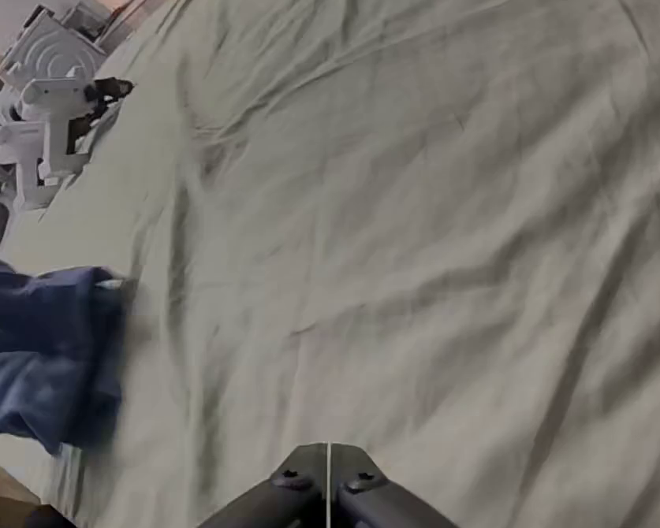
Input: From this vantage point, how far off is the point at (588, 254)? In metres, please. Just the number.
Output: 0.162
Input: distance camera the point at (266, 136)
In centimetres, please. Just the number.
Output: 34.1
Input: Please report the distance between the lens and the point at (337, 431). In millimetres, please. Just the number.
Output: 195
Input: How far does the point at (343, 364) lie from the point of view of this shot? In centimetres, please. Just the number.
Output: 21.0
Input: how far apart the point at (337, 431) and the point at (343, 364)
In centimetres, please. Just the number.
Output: 3.2
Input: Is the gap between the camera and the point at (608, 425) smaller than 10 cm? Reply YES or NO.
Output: NO
